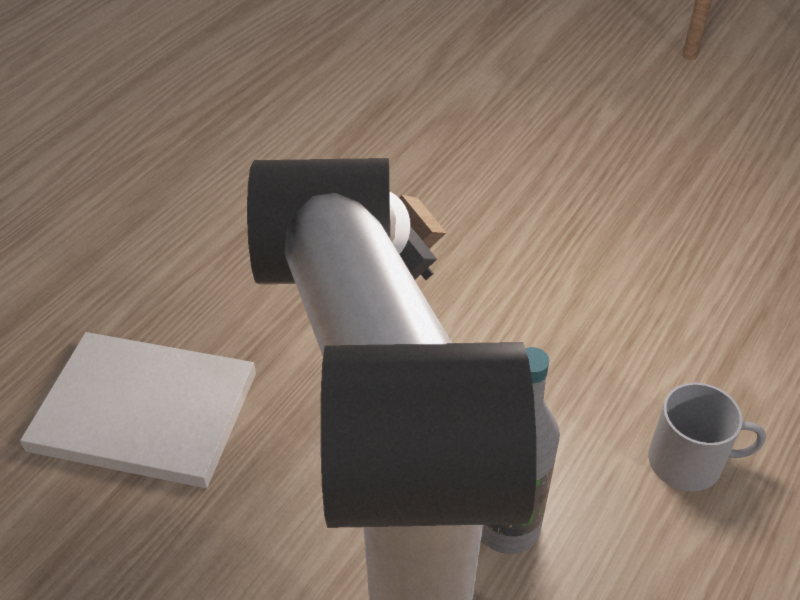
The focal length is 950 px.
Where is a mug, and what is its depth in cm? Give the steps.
Position in the image: (700, 423)
Edge pixels: (658, 476), (734, 401)
Apparent span = √((734 − 658)² + (476 − 401)²) = 107 px
Actual span ≈ 12.6 cm
Depth = focal length × actual span ÷ apparent span = 950 × 12.6 ÷ 107 = 111.9 cm
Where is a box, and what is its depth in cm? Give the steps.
Position in the image: (142, 409)
Edge pixels: (52, 389), (233, 426)
Apparent span = √((233 − 52)² + (426 − 389)²) = 185 px
Actual span ≈ 24.2 cm
Depth = focal length × actual span ÷ apparent span = 950 × 24.2 ÷ 185 = 124.3 cm
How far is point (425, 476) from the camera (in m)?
0.502
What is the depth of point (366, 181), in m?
0.763
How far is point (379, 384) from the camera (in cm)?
51.1
